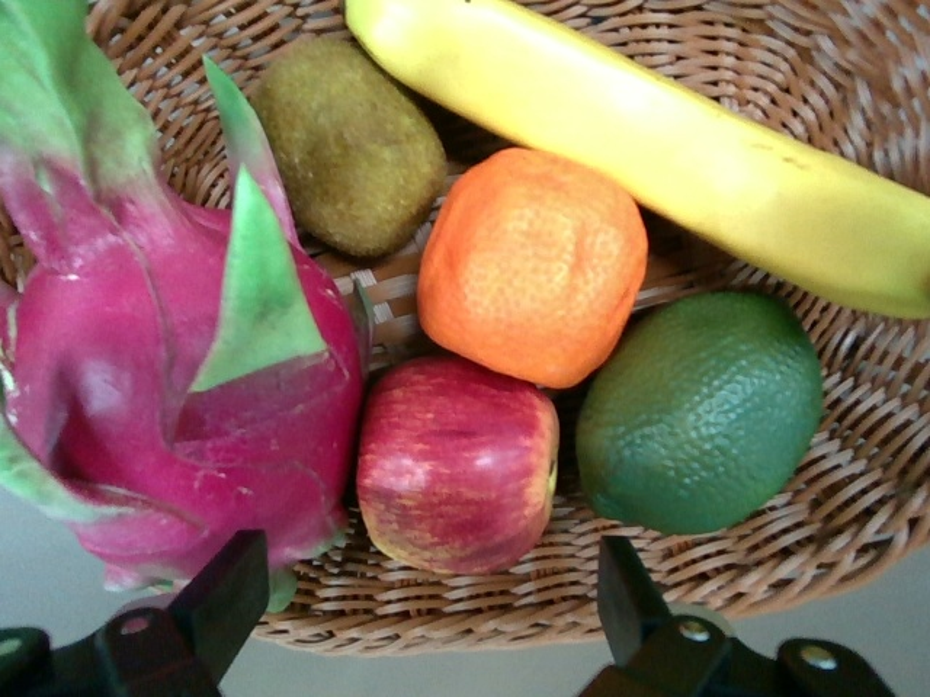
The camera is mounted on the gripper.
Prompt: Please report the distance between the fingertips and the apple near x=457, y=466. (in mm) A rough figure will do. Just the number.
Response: 30

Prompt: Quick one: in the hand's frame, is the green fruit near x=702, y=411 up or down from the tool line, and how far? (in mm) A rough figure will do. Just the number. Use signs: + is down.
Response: -46

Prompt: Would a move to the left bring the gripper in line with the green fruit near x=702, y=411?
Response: No.

